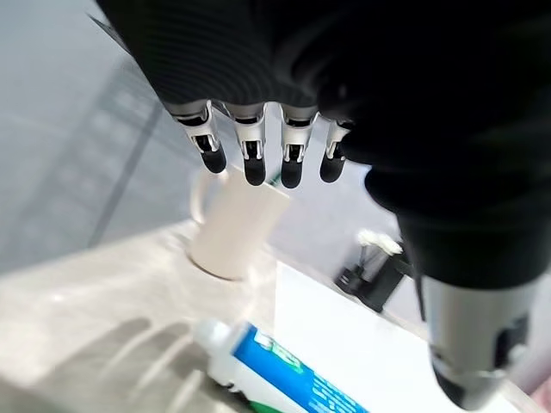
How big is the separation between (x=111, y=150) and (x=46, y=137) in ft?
0.457

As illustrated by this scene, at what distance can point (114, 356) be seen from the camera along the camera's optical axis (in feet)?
0.593

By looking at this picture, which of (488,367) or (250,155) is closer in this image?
(488,367)

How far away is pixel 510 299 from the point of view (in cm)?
8.4

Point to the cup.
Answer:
(230, 230)

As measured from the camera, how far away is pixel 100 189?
1.931ft

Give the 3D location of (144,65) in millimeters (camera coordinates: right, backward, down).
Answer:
(-39, -76, -44)

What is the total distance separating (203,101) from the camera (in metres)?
0.103

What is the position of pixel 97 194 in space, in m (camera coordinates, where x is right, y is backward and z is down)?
(-0.404, -0.590, -0.058)

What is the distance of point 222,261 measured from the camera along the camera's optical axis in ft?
1.156

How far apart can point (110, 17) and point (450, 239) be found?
106 mm

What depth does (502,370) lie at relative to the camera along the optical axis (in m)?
0.102

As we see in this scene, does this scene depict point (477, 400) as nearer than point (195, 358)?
Yes

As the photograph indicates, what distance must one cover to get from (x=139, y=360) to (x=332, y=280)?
1.594ft

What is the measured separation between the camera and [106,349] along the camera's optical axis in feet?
0.599

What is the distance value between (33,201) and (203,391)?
66.5 centimetres

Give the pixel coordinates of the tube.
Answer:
(284, 371)

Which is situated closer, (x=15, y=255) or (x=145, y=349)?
(x=145, y=349)

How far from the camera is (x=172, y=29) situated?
61 millimetres
